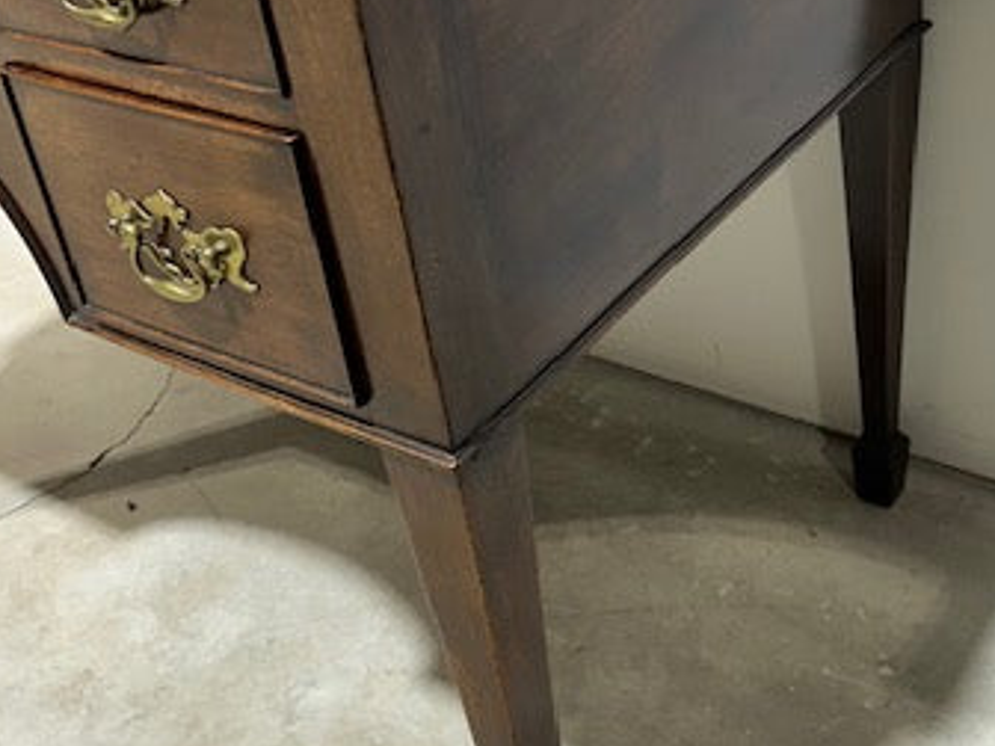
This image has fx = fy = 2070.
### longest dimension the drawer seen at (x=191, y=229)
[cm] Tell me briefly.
Around 27 cm, longest side.

